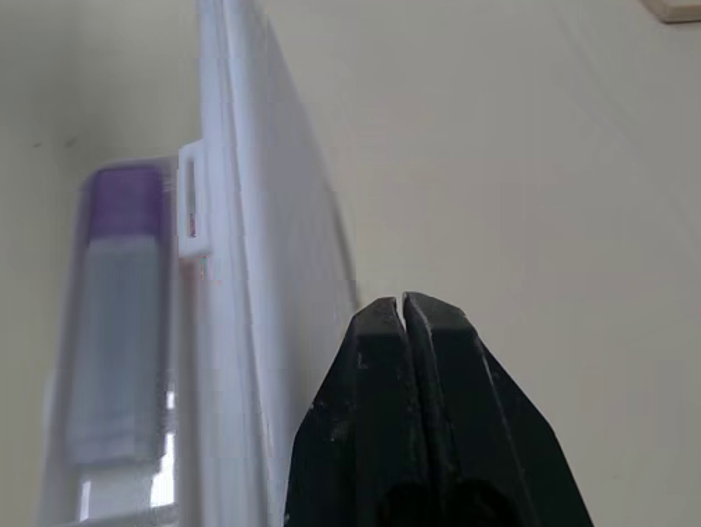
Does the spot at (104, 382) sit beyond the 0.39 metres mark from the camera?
nope
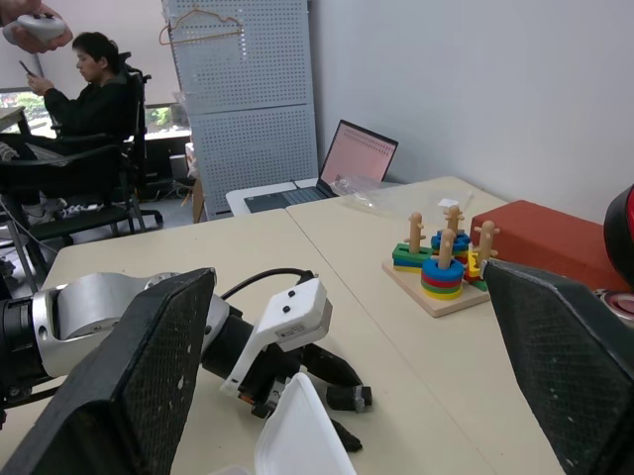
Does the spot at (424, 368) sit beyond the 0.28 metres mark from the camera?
yep
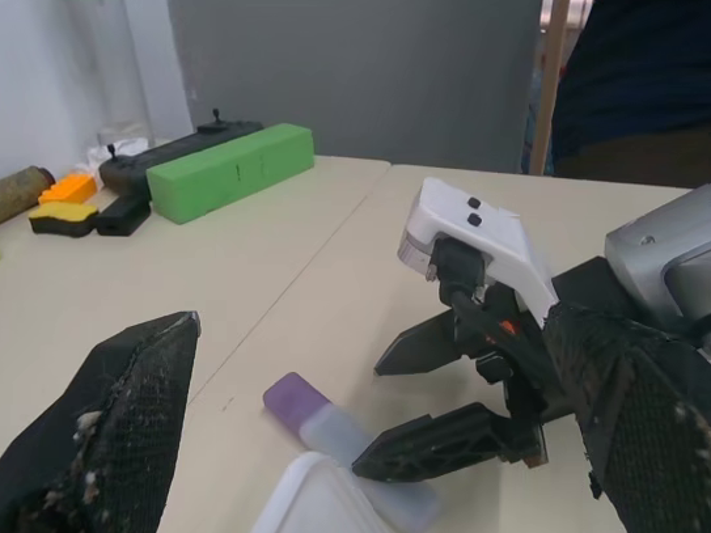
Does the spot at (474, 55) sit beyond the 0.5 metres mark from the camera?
yep
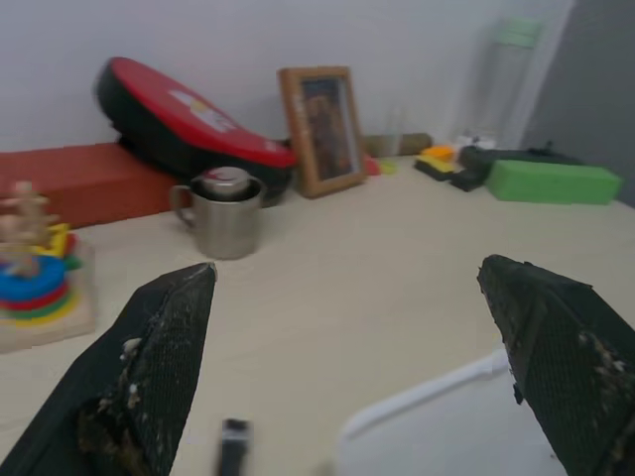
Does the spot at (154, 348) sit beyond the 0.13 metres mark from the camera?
nope
